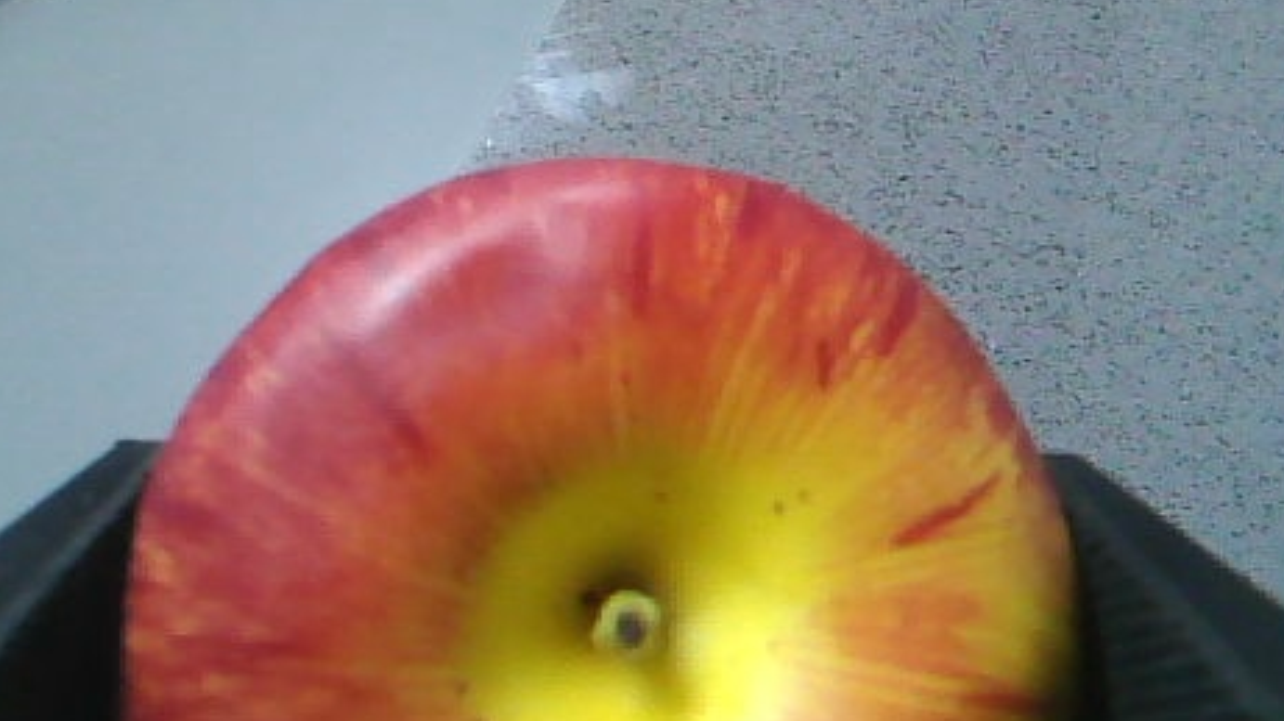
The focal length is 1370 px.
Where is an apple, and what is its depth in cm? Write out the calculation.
Pixel: (600, 552)
Edges: (137, 537), (1065, 537)
Apparent size = 1065 - 137 = 928 px
True size ≈ 6.7 cm
Distance from the camera = focal length · true size / apparent size = 1370 · 6.7 / 928 = 9.9 cm
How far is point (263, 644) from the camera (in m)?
0.091
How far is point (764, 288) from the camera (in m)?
0.102
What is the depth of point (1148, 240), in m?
0.596
